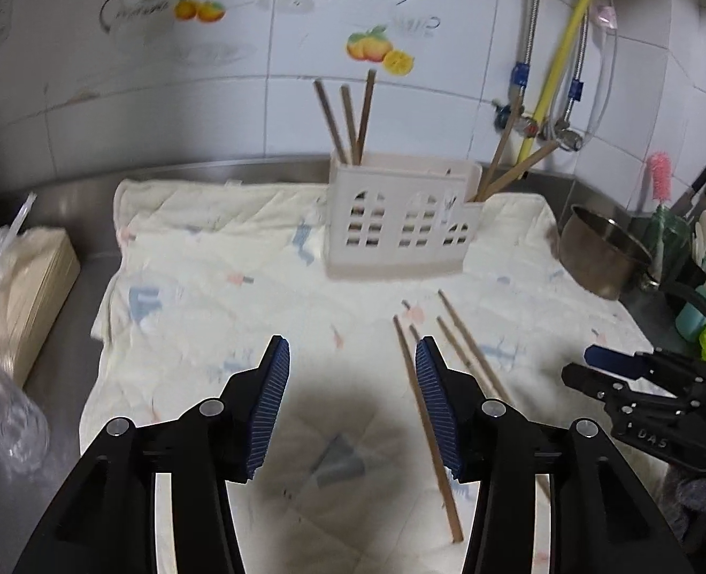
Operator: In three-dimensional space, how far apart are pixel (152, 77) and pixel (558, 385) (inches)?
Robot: 23.6 in
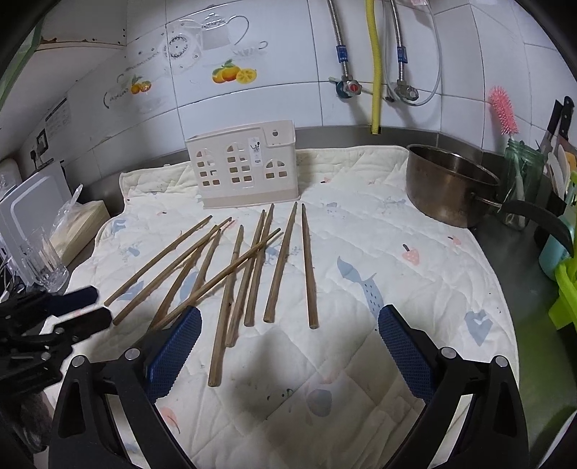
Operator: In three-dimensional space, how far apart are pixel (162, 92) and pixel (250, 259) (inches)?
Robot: 18.6 in
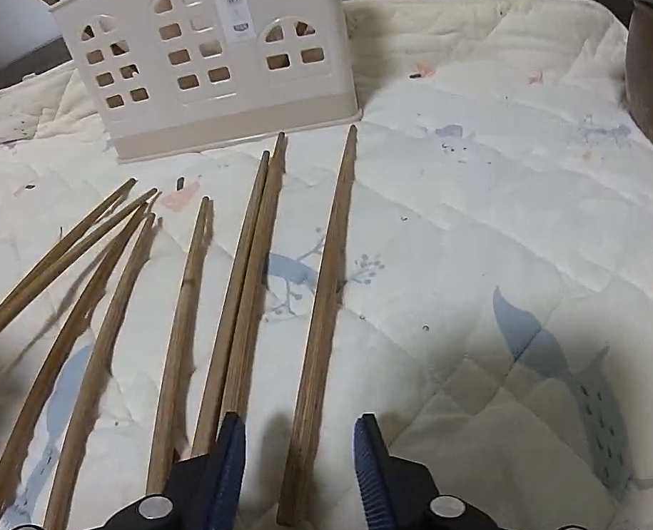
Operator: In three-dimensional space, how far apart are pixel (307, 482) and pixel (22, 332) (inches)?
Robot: 7.1 in
